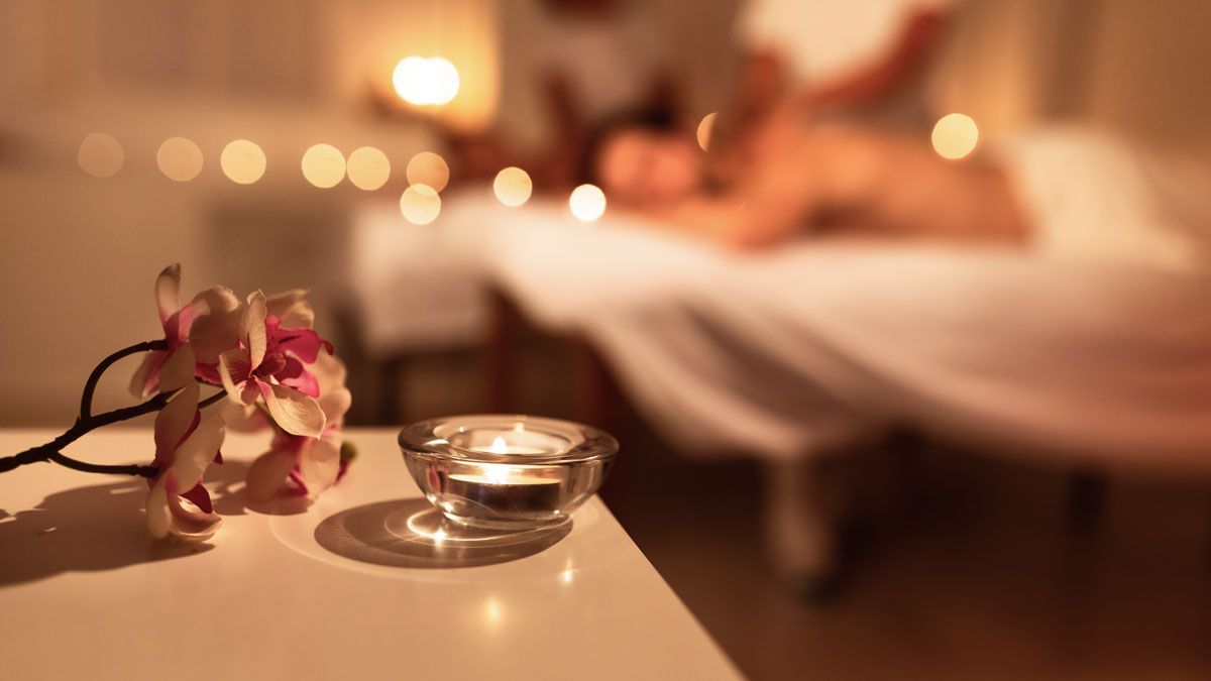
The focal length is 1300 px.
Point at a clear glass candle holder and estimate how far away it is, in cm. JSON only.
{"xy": [507, 468], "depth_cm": 53.1}
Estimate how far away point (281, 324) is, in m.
0.57
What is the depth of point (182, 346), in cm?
52.3
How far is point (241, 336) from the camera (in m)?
0.54
